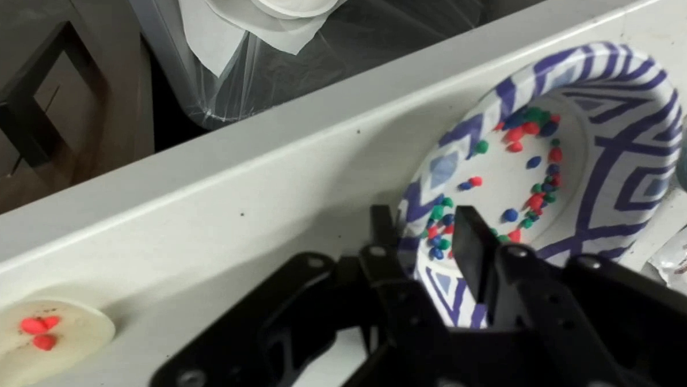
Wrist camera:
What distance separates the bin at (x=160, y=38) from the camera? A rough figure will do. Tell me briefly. Relative to the camera, the bin at (x=160, y=38) sits at a depth of 0.40 meters.
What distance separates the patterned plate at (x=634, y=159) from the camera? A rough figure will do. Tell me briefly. Relative to the camera, the patterned plate at (x=634, y=159) sits at a depth of 0.18 meters.
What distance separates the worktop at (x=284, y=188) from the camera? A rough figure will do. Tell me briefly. Relative to the camera, the worktop at (x=284, y=188) sits at a depth of 0.17 meters.
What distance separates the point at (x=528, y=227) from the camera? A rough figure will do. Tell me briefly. Relative to the camera, the point at (x=528, y=227) sits at a depth of 0.22 meters.
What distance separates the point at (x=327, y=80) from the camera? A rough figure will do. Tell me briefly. Relative to the camera, the point at (x=327, y=80) sits at a depth of 0.50 meters.
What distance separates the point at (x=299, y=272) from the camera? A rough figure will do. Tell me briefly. Relative to the camera, the point at (x=299, y=272) sits at a depth of 0.11 meters.
